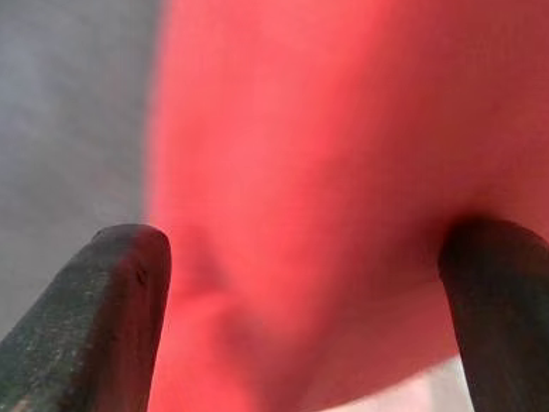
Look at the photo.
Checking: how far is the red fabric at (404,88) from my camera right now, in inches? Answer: 2.7 in
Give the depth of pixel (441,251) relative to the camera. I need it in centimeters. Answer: 9.0 cm
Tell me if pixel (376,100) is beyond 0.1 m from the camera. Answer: no
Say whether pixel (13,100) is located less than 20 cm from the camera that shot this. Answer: no
